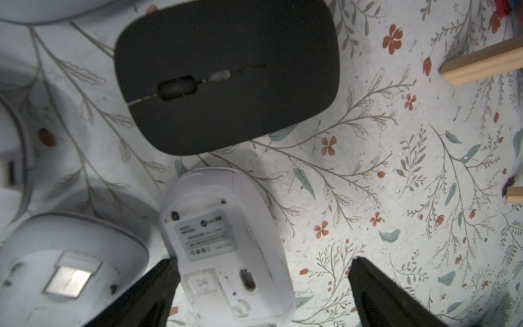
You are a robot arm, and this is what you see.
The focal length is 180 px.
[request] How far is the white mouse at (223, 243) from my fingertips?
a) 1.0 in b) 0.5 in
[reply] a
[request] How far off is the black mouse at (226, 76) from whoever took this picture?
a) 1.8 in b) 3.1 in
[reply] b
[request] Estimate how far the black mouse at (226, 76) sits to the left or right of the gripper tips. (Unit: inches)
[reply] Left 0.6 in
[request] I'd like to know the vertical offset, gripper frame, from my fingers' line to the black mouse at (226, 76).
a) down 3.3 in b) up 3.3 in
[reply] b
